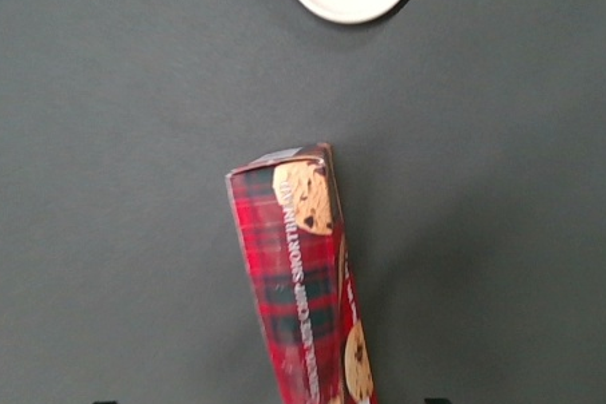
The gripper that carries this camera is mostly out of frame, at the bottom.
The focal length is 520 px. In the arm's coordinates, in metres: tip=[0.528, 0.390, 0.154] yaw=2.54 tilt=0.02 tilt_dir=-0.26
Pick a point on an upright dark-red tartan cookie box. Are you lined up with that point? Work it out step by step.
Upright dark-red tartan cookie box: pixel (303, 335)
Going straight down, the gripper lands at: (280, 332)
Error right in the image ≈ 0.010 m
Error up in the image ≈ 0.000 m
Image right, in the arm's axes = (cos(yaw), sin(yaw)) = (cos(2.54), sin(2.54)) = (-0.824, 0.566)
Image up, in the arm's axes = (-sin(yaw), cos(yaw)) = (-0.566, -0.824)
Move = error right × image right + error up × image up = 0.010 × (-0.824, 0.566) + 0.000 × (-0.566, -0.824) = (-0.008, 0.006) m
New position = tip + move = (0.528, 0.390) + (-0.008, 0.006) = (0.520, 0.396) m
Length of the move = √((-0.008)² + 0.006²) = 0.010 m
Lined up (within 0.02 m)? 0.010 < 0.02, so yes
